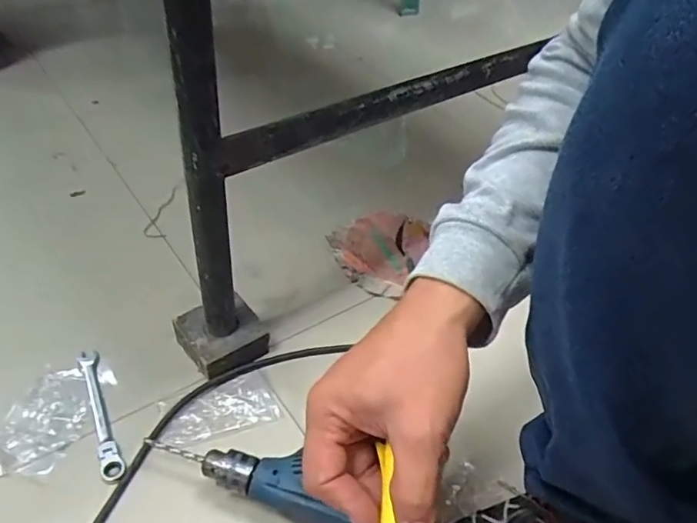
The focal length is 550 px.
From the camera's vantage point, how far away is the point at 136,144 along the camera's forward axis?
2.756 feet

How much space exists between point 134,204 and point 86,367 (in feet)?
1.057

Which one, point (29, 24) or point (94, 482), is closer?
point (94, 482)

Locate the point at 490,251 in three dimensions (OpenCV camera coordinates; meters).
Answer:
(0.078, -0.005, 0.302)

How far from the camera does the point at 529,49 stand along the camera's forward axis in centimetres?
67.0

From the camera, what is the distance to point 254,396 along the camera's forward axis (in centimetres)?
57.6

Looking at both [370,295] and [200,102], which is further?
[370,295]

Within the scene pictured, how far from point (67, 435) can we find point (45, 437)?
1.9 centimetres

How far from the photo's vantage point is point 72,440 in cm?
52.5

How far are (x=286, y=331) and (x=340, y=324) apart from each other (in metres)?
0.065

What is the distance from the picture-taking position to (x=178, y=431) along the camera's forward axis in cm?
53.9

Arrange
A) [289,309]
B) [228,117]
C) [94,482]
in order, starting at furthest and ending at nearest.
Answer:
[228,117]
[289,309]
[94,482]

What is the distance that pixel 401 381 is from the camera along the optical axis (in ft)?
0.888

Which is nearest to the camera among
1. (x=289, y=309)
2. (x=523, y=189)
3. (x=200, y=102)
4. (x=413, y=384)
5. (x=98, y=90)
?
(x=413, y=384)

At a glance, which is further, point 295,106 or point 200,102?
point 295,106

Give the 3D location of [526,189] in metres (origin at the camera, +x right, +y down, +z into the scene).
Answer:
(0.105, -0.042, 0.325)

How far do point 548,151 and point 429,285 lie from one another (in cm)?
11.3

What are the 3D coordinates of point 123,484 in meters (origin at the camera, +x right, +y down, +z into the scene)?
(-0.203, 0.201, 0.497)

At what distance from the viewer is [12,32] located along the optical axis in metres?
1.077

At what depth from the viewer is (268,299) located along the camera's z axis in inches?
26.74

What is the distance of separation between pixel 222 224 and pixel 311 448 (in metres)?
0.275

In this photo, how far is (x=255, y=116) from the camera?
142.3cm

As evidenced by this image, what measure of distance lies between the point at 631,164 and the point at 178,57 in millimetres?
298
